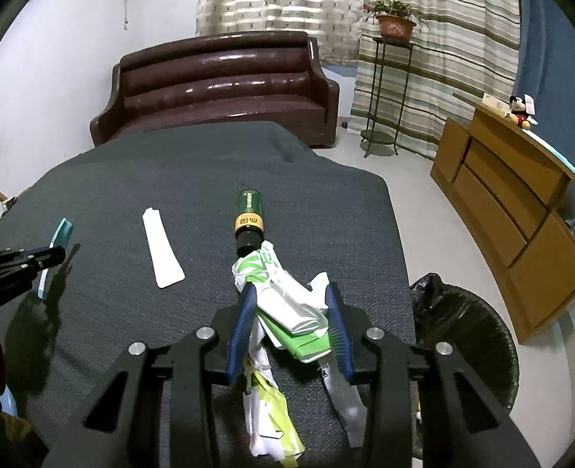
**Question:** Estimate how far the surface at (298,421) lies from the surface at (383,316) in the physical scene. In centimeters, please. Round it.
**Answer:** Somewhere around 9 cm.

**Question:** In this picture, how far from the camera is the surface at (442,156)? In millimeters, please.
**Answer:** Depth: 1226 mm.

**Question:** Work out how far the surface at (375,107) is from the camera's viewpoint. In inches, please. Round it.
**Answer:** I'd say 58 in.

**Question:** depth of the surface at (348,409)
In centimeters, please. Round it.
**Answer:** 10 cm, roughly.

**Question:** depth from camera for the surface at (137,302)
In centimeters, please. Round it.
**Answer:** 14 cm or so.

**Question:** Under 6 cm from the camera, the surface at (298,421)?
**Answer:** no

